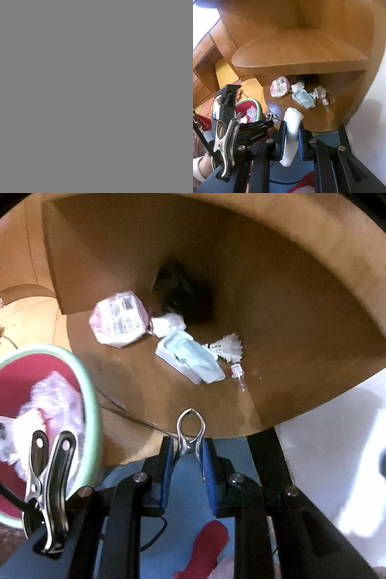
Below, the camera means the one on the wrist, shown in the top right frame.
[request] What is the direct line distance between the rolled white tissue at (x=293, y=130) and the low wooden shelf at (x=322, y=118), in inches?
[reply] Somewhere around 13.1 inches.
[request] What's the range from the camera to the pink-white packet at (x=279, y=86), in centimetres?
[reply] The camera is 56.2 centimetres from the pink-white packet at (x=279, y=86).
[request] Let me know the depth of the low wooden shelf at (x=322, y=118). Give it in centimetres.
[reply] Maybe 39.8 centimetres.
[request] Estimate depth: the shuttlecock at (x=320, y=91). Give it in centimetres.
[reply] Roughly 42.1 centimetres.
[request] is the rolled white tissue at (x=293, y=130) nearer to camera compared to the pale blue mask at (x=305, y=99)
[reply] yes
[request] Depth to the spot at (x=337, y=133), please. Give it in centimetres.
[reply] Close to 43.3 centimetres.
